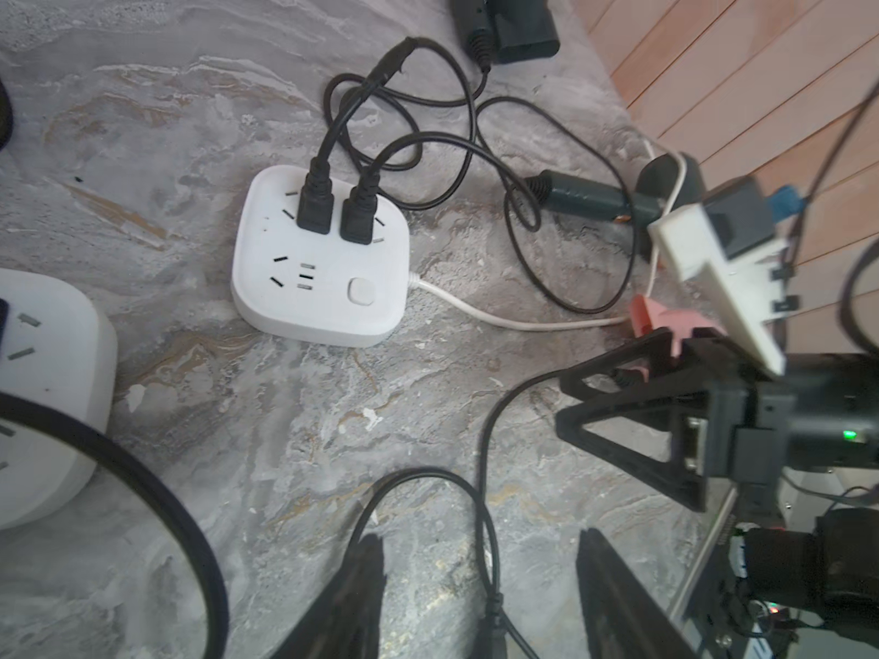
Distance from the end of the fingers to the white square power strip at column 320, row 289, please. Roughly is fine. 17 cm
how far is the plug at column 360, row 204 away from the gripper tips
Roughly is fine. 18 cm
